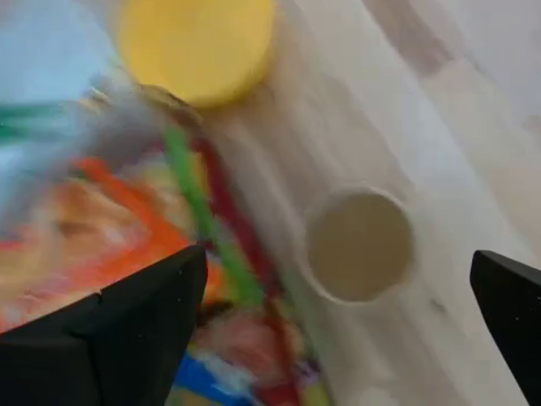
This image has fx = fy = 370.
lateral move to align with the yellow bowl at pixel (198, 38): 9.2 centimetres left
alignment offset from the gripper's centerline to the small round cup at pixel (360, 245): 1.5 centimetres right and 2.8 centimetres down
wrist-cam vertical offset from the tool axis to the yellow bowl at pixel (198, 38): 7.2 centimetres up
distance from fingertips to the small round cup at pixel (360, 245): 7.3 centimetres
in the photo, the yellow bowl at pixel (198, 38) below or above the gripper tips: above
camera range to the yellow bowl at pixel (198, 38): 27.6 centimetres
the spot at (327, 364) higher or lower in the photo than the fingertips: lower
